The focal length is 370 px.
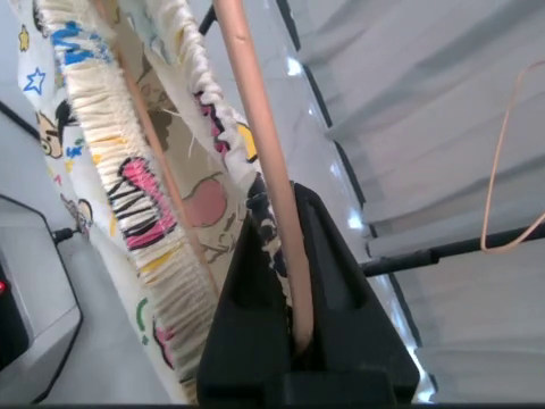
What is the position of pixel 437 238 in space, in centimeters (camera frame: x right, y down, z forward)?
(60.9, 12.4, 139.6)

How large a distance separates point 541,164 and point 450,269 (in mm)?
498

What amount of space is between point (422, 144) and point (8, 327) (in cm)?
143.3

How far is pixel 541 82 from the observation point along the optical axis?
3.752 feet

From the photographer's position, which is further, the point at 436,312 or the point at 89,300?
the point at 436,312

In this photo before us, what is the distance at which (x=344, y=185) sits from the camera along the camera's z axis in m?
1.70

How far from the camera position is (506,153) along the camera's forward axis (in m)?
1.25

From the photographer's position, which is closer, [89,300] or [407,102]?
[89,300]

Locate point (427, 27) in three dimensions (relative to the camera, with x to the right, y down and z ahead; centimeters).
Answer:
(55.8, -63.8, 135.3)

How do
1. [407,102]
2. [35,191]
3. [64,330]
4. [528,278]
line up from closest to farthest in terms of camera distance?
1. [64,330]
2. [35,191]
3. [528,278]
4. [407,102]

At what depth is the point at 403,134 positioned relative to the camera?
59.87 inches

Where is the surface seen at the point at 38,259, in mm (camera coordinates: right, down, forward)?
(-488, 115, 733)

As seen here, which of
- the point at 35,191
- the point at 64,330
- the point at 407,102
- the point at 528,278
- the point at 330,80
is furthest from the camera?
the point at 330,80

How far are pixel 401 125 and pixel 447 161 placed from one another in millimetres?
237

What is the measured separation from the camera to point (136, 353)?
39.55 inches

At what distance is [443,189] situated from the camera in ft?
4.73

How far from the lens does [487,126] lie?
4.217 ft

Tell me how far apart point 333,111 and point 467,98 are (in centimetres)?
58.5

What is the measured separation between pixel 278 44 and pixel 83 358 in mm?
1498

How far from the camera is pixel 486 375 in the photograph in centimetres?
141.7

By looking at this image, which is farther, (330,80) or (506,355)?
(330,80)

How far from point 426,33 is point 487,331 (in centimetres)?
112.0

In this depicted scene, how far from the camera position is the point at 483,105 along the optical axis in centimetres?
128.3
